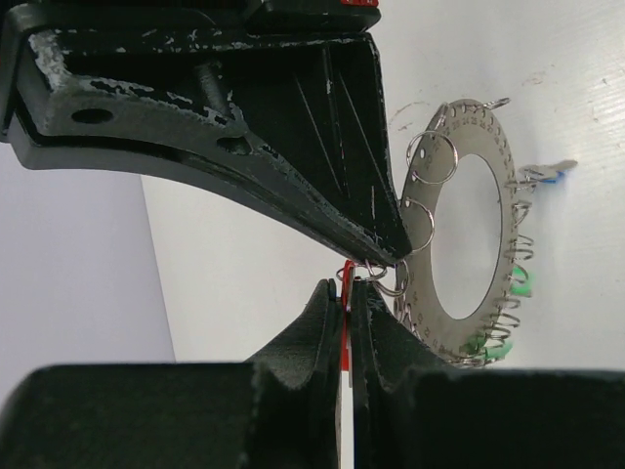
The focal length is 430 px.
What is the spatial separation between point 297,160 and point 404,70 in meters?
0.293

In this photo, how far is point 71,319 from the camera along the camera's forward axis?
1.954ft

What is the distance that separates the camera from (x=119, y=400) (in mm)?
33

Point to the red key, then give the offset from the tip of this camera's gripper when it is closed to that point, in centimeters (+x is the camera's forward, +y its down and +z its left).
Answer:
[345,294], offset (-2.5, -0.2, 0.5)

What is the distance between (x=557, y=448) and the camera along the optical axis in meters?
0.027

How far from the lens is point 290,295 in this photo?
513 mm

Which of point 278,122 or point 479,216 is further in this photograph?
point 479,216

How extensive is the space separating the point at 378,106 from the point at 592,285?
0.259 metres

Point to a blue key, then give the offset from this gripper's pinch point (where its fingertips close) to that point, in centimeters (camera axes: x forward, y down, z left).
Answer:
(550, 177), offset (16.2, -6.4, -17.0)

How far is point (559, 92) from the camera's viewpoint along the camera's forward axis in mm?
300

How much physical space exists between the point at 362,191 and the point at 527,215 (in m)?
0.233

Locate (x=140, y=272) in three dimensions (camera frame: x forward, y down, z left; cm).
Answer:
(67.5, 5.7, 26.0)

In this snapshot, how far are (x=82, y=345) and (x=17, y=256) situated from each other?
0.459 ft

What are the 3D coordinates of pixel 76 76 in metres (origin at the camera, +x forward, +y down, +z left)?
(0.084, -0.029, 0.044)

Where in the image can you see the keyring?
(500, 195)

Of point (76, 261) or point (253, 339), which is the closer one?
point (253, 339)

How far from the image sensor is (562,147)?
302mm

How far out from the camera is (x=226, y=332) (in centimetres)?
60.5

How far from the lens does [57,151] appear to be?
10.7 centimetres

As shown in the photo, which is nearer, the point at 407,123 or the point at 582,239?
the point at 582,239
